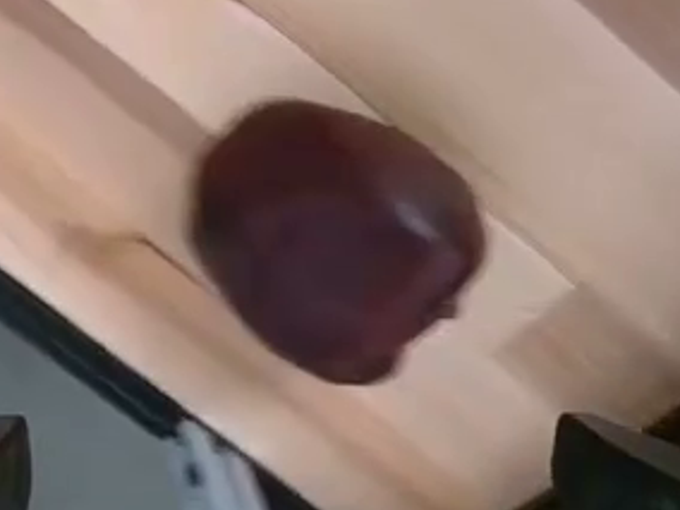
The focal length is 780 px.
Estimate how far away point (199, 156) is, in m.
0.239
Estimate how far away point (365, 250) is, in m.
0.209
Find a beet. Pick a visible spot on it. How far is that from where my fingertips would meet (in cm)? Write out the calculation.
Where the fingertips would meet: at (311, 449), depth ≈ 10.9 cm
Beet: at (372, 190), depth ≈ 20.5 cm
Forward = object depth − fingertip depth = 20.5 − 10.9 = 9.6 cm
Right of the fingertips ≈ 2.5 cm
Down from the fingertips ≈ -5.2 cm
Total distance = √(forward² + right² + down²) = √(9.6² + 2.5² + (-5.2)²) = 11.2 cm
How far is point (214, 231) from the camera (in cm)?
23.7
